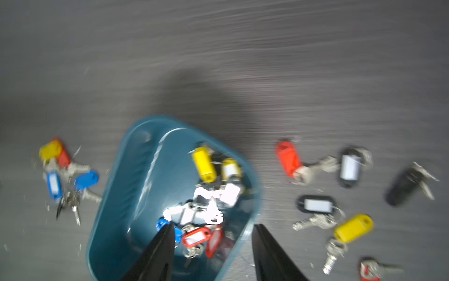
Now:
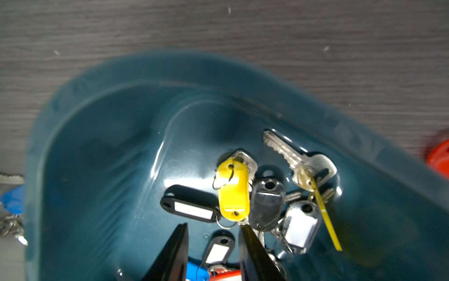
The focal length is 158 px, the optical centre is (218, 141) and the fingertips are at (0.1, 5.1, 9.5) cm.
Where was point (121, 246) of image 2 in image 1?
[135, 214]
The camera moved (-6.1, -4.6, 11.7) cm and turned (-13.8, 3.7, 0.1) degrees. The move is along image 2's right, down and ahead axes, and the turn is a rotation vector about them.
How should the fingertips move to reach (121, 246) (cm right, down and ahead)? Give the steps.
Match in image 1: (135, 214)
Lens distortion: small
Corrected for the turn = (135, 214) rotated by (13.8, -3.7, -0.1) degrees = (129, 174)
Disparity in y = 174 - 246 = -72 px
Pixels from centre = 174 - 141 = 33 px
Depth = (focal length · move down - pixels from centre · move ahead) / disparity = (158 · (-4.6) - 33 · 11.7) / (-72) = (-726.8 - 386.1) / (-72) = -1112.9 / (-72) = 15.5 cm
Right of the camera ≈ -9.5 cm
Down from the camera ≈ 9.7 cm
Offset = (right, down, depth) - fingertips = (-9.5, 9.7, 15.5) - (0.1, 5.1, 9.5) = (-9.6, 4.6, 6.0) cm
Would closing now pinch that exact spot? no
